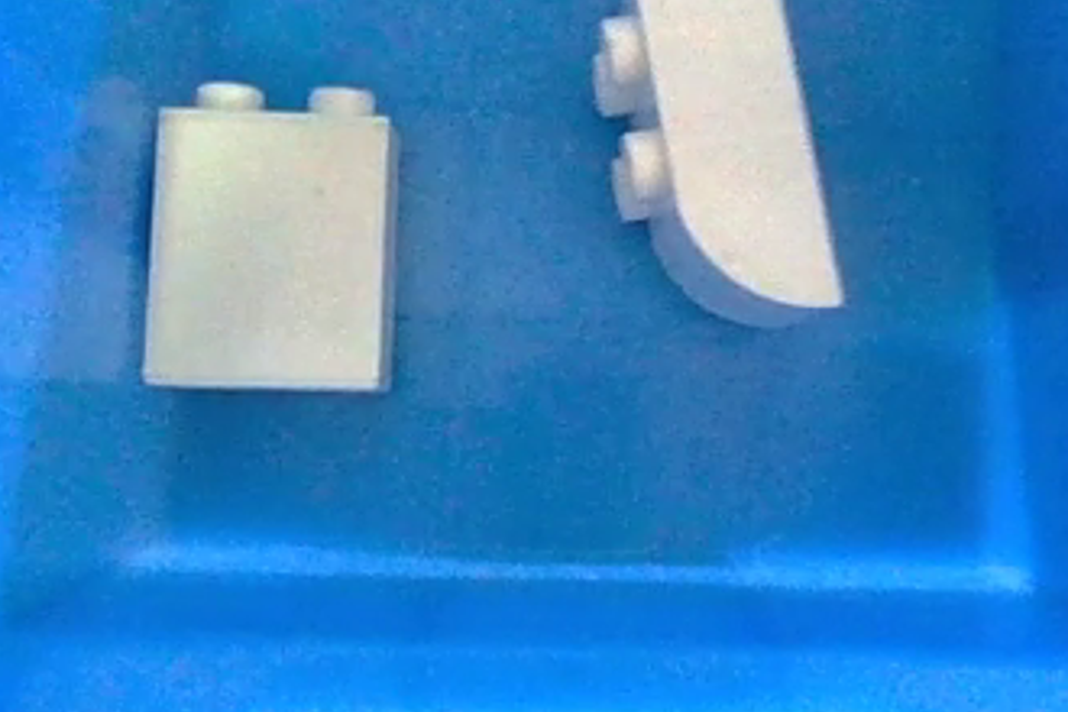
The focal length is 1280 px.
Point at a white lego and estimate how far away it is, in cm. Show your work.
Position in the image: (273, 202)
Opposite edges: (266, 386), (274, 114)
Size in the image = sqrt((274 - 266)^2 + (386 - 114)^2) = 272 px
Actual size: about 3.7 cm
Distance from the camera = focal length * actual size / size in the image = 1280 * 3.7 / 272 = 17.4 cm
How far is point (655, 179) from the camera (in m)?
0.167
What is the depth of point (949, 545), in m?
0.196
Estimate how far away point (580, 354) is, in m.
0.194
